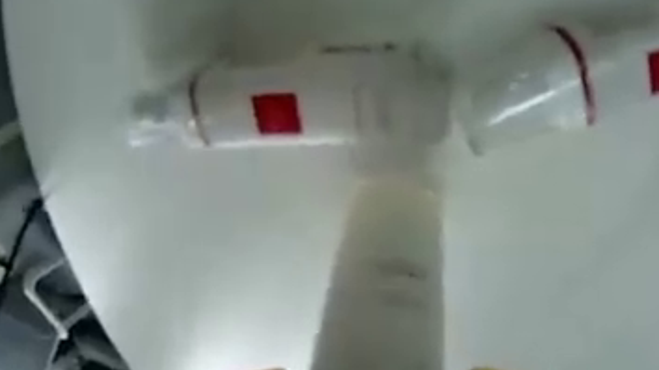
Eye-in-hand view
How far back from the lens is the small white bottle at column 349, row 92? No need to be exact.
11 centimeters

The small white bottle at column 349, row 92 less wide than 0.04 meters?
Yes

